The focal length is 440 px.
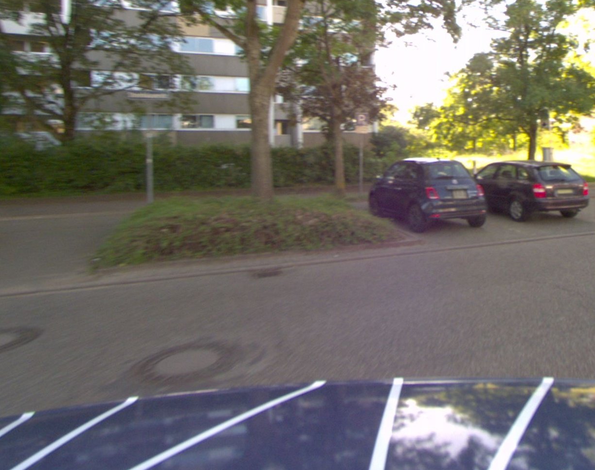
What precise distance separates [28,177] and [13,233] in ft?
18.8

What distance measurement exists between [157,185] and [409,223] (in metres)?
10.6

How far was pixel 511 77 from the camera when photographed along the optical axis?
642 inches

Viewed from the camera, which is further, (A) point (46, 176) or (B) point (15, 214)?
(A) point (46, 176)

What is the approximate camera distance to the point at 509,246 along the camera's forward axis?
7903mm

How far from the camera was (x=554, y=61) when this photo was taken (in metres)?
17.8

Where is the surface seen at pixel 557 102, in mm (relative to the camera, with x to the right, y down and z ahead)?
(9977, -4905, 14762)

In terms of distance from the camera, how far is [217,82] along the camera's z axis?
34920 mm

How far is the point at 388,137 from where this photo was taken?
40260 millimetres

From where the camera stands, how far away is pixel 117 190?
1667 cm

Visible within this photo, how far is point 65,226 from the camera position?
1199 centimetres

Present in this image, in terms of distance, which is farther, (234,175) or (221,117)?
(221,117)

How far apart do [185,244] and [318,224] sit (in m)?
2.18

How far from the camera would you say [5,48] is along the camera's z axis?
15.6 meters

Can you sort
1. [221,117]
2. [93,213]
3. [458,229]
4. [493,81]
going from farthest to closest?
1. [221,117]
2. [493,81]
3. [93,213]
4. [458,229]

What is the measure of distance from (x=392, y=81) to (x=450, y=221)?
41.9 feet

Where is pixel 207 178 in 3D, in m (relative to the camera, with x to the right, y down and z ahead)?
(-3.03, -2.13, 17.20)

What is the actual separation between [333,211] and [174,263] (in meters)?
3.71

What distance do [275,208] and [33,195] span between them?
10462mm

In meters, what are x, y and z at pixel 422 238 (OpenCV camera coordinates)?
(2.52, 0.09, 8.59)

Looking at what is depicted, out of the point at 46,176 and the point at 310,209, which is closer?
the point at 310,209

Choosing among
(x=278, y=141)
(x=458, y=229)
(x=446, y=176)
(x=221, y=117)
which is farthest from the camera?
(x=278, y=141)

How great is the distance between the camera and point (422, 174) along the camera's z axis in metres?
8.77
